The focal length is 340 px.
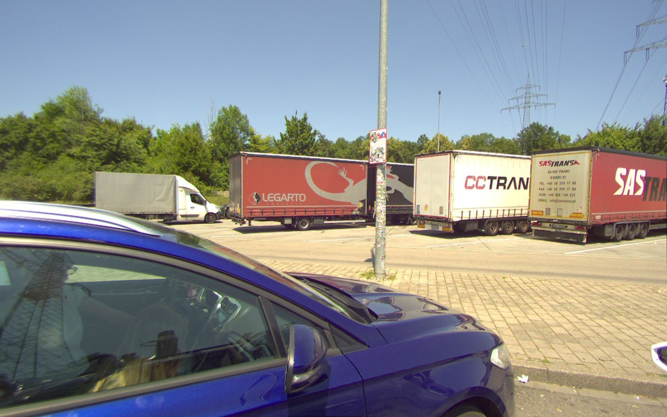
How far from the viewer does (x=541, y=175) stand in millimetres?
15813

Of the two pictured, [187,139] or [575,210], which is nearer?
[575,210]

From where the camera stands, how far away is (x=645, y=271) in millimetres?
8155

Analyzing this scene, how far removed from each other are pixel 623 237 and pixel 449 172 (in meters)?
9.05

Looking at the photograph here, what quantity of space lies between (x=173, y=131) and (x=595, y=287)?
44698 millimetres

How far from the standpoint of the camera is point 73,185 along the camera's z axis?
94.9 ft

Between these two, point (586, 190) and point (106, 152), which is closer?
point (586, 190)

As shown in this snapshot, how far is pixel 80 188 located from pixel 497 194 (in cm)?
3144

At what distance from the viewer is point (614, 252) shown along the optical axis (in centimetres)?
1215

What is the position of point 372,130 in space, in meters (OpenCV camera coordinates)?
(0.69, -1.47, 6.52)

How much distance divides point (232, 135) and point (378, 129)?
37.5 m

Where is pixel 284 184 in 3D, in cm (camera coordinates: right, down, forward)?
(-280, -136, 1846)

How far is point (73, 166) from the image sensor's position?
114 feet

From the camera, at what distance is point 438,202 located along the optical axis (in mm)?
16338

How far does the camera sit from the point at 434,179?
54.5 feet

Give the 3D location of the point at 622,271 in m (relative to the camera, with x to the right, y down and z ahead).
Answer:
(6.80, 1.38, 8.13)

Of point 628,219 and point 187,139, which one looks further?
point 187,139

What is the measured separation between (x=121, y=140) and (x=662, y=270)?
4642cm

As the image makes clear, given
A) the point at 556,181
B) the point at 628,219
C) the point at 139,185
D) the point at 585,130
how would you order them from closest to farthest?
the point at 556,181 → the point at 628,219 → the point at 139,185 → the point at 585,130

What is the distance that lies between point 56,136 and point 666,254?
55.8 meters

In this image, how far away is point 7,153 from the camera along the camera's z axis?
1454 inches

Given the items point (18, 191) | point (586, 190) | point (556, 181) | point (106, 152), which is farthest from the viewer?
point (106, 152)

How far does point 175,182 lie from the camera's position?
2225cm
